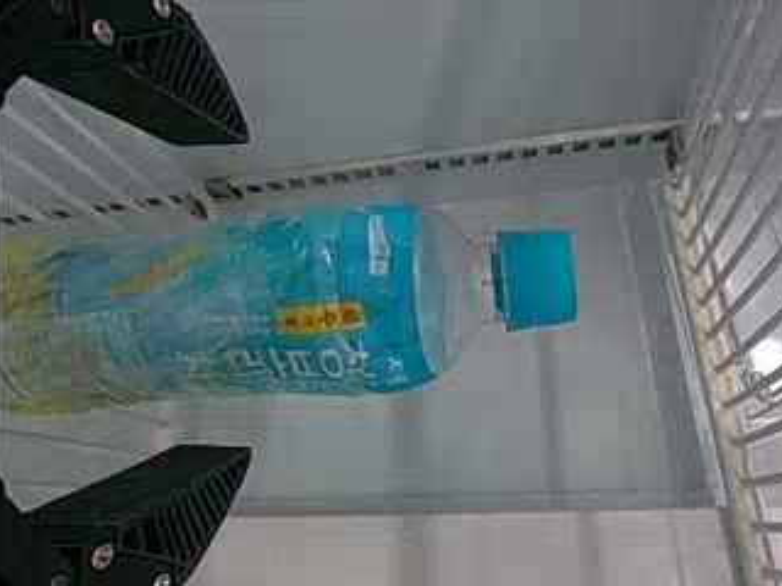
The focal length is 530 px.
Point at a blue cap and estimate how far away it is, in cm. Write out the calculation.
Location: (533, 267)
Endpoints: (532, 233), (538, 326)
Span in the image = √((538 - 532)² + (326 - 233)²) = 93 px
Physical span ≈ 2.7 cm
Depth = focal length × physical span / span in the image = 530 × 2.7 / 93 = 15.4 cm
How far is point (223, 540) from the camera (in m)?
0.269
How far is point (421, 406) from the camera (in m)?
0.295
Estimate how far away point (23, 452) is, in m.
0.201
